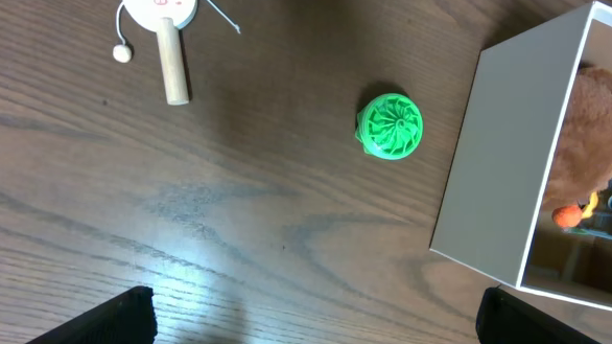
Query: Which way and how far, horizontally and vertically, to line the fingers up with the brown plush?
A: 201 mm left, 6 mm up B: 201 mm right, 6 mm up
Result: B
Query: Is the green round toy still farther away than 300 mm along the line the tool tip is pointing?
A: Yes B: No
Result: B
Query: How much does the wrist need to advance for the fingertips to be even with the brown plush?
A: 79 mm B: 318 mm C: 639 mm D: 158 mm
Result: D
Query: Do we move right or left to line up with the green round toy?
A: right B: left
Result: A
